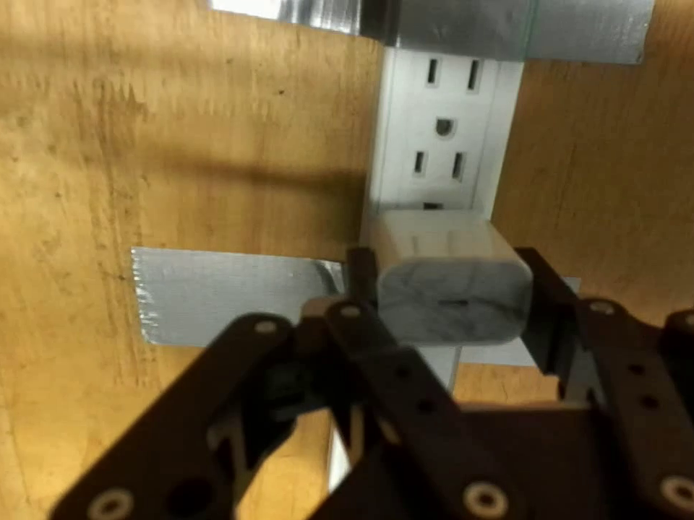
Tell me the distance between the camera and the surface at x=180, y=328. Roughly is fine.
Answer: 24 centimeters
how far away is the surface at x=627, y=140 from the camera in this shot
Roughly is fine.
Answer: 20 centimeters
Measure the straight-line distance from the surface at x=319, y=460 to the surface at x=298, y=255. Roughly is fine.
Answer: 11 centimeters
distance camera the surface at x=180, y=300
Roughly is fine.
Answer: 23 centimeters
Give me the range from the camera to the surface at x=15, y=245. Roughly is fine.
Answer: 22 centimeters
